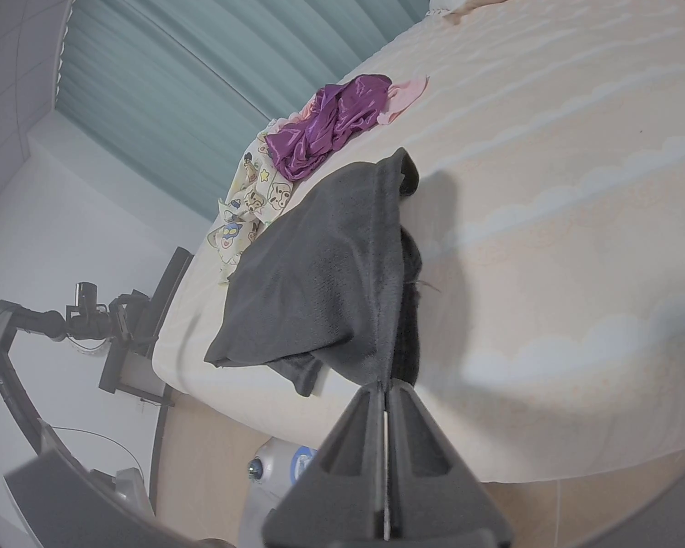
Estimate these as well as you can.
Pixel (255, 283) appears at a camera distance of 23.0 cm.
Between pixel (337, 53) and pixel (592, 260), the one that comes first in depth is pixel (592, 260).
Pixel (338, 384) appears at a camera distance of 14.3 cm.
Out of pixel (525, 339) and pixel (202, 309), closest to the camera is pixel (525, 339).
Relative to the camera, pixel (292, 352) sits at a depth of 15.7 cm.
